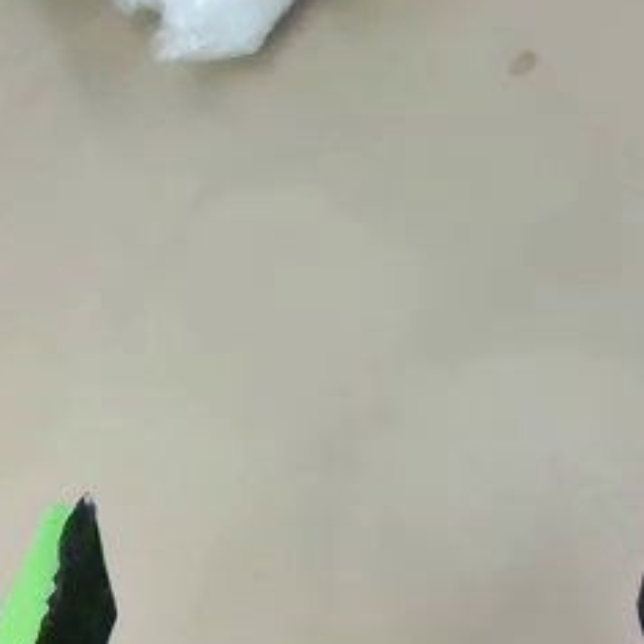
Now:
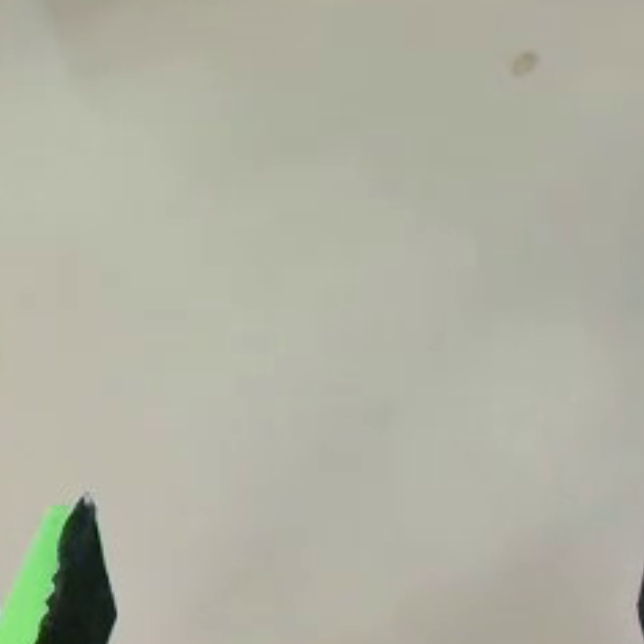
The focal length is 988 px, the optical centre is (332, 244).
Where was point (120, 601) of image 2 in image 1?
[120, 601]
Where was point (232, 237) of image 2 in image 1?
[233, 237]
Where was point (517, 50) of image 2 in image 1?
[517, 50]
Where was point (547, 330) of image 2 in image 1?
[547, 330]
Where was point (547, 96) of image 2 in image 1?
[547, 96]
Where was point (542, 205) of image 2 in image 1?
[542, 205]
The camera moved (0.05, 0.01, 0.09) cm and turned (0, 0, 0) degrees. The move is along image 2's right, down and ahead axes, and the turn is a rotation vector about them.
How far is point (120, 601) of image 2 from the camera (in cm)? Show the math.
Match in image 1: (120, 601)
Lens distortion: too large to triangulate
Depth by eye ≈ 43.0 cm
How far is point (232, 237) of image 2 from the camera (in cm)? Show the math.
Match in image 1: (233, 237)
Lens distortion: small
Corrected for the turn = (233, 237) rotated by (0, 0, 0) degrees = (233, 237)
Disparity in x = 233 - 232 = 1 px, too small to triangulate
Depth by eye ≈ 48.3 cm
